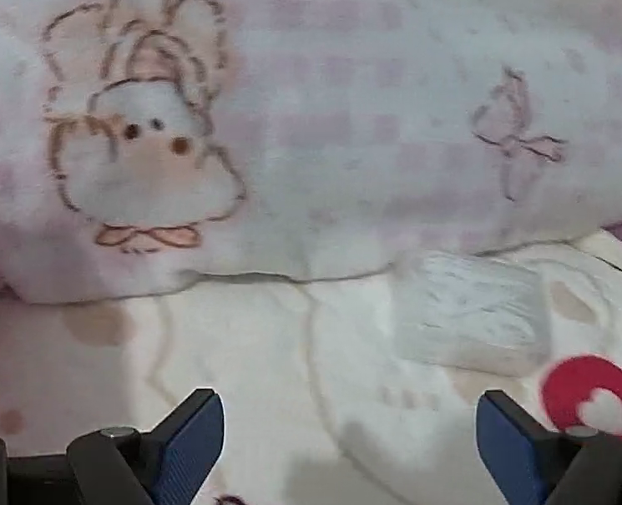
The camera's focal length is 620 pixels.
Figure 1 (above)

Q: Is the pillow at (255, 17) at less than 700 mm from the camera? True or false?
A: true
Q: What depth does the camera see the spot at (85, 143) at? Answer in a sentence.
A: I'd say 259 mm.
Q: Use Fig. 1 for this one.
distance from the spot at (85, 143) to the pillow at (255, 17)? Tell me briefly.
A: About 99 mm.
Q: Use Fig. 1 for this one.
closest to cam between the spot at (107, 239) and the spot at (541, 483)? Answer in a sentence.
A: I'd say the spot at (541, 483).
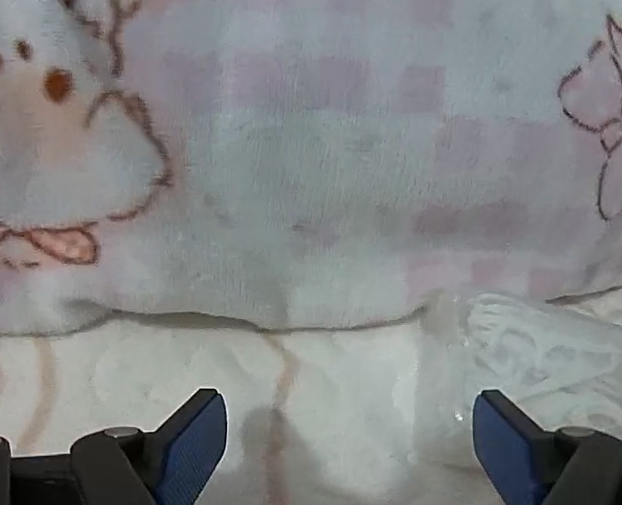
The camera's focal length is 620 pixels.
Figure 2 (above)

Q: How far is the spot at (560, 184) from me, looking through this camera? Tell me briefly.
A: 213 mm from the camera.
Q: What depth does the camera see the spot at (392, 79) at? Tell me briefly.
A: Approximately 186 mm.
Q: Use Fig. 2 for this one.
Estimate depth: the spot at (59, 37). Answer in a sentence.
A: The spot at (59, 37) sits about 146 mm away.
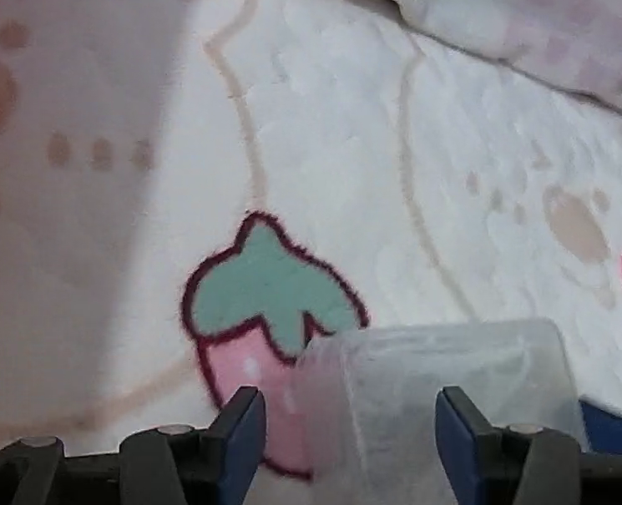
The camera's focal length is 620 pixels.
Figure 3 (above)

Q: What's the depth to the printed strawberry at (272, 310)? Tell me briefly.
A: 186 mm, roughly.
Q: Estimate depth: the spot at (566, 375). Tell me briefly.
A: Close to 194 mm.
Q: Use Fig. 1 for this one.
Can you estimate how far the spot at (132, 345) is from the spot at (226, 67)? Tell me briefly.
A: Looks like 140 mm.
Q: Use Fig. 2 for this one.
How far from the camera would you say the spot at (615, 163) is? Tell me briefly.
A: Roughly 215 mm.
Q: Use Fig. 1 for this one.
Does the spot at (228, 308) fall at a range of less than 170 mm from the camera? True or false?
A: false
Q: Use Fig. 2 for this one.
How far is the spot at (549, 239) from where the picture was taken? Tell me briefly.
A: Roughly 224 mm from the viewpoint.
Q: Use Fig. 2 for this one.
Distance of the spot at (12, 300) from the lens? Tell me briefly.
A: Around 178 mm.
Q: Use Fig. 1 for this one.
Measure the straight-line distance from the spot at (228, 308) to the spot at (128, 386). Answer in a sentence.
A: It comes to 67 mm.
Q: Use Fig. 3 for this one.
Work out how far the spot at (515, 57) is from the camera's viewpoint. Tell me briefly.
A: 286 mm, roughly.
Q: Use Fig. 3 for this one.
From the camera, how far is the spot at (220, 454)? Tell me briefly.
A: Estimated at 104 mm.
